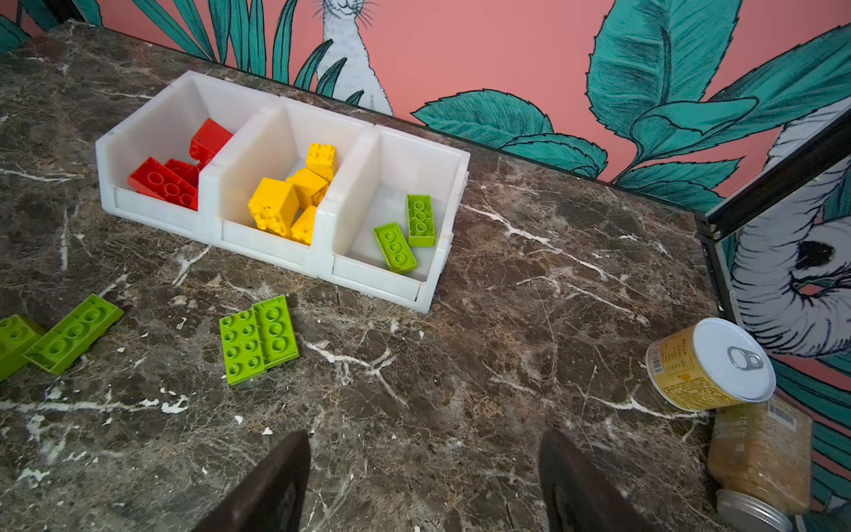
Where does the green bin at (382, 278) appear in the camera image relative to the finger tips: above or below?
above
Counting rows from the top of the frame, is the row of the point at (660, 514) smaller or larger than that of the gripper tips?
larger
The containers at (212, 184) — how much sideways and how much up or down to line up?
20.3 centimeters to the left and 3.0 centimeters up
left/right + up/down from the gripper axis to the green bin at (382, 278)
3.7 centimeters to the left and 5.2 centimeters down
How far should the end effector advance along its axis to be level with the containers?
roughly 23.9 centimeters
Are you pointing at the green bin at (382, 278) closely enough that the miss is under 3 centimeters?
no
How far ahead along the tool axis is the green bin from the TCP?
roughly 20.8 centimeters
